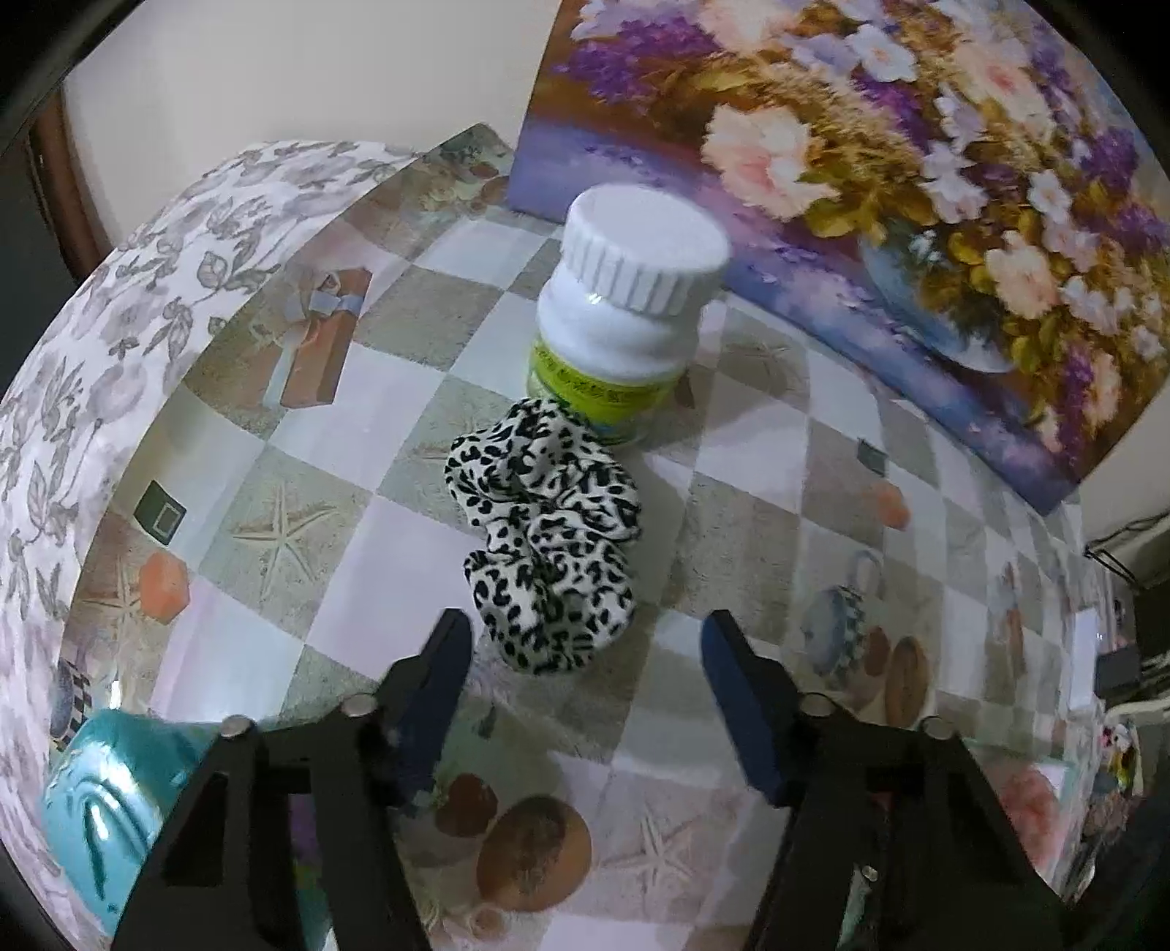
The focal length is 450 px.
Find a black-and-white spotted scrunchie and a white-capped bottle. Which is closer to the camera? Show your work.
Black-and-white spotted scrunchie: at (558, 510), depth ≈ 14.5 cm
White-capped bottle: at (643, 255), depth ≈ 10.5 cm
Depths: 10.5 < 14.5
Answer: white-capped bottle
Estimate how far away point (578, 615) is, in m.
0.140
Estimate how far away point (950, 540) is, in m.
0.223
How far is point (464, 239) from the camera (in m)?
0.238
